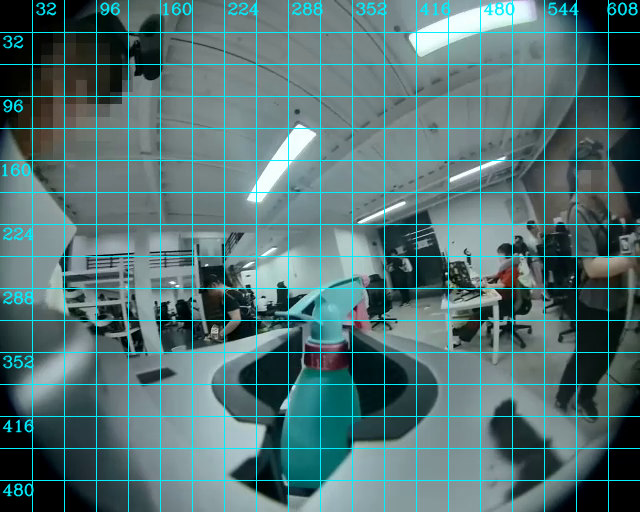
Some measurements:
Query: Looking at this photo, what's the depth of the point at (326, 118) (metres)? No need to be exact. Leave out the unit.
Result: 1.3
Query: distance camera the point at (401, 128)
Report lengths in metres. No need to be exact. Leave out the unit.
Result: 1.5
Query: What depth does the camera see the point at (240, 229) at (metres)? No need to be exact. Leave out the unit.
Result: 3.0
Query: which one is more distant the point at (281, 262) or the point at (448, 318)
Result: point at (281, 262)
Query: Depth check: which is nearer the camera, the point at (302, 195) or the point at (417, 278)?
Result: point at (302, 195)
